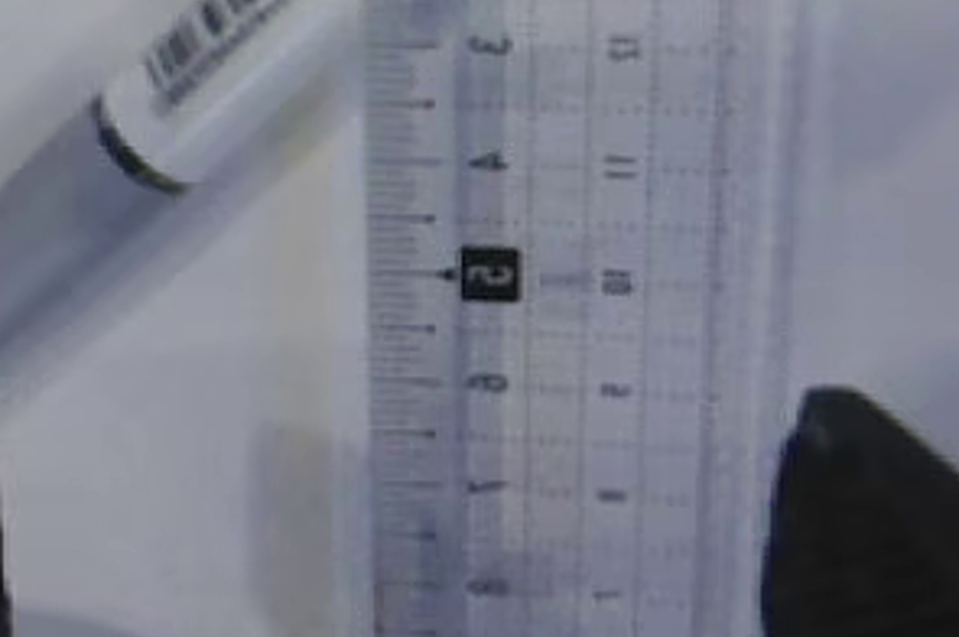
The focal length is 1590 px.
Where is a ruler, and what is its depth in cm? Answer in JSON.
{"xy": [583, 79], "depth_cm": 13.6}
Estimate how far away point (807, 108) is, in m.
0.139
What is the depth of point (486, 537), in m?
0.146
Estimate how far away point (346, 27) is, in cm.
13.3
